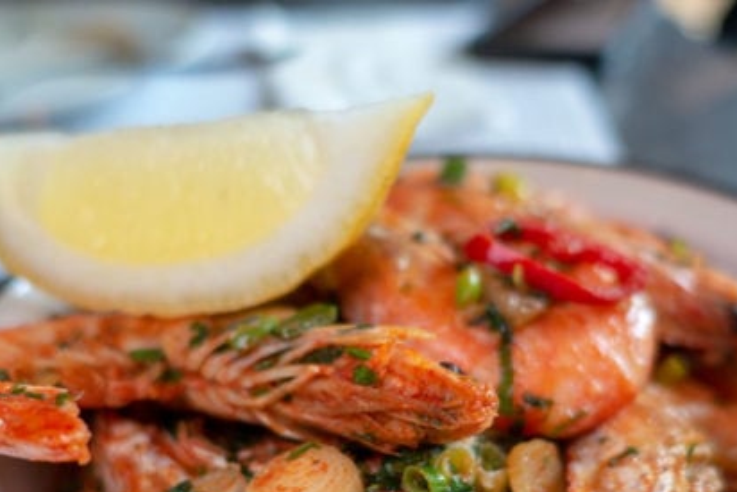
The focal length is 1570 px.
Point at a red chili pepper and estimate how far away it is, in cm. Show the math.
Location: (560, 254)
Edges: (467, 240), (644, 283)
Apparent size = sqrt((644 - 467)^2 + (283 - 240)^2) = 182 px
Real size ≈ 3.0 cm
Distance = focal length * real size / apparent size = 1570 * 3.0 / 182 = 25.9 cm
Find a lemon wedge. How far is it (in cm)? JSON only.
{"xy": [183, 203], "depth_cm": 25.9}
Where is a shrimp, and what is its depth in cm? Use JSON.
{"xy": [186, 371], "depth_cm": 25.2}
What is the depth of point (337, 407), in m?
0.235
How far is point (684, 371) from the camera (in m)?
0.269
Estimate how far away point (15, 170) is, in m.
0.269
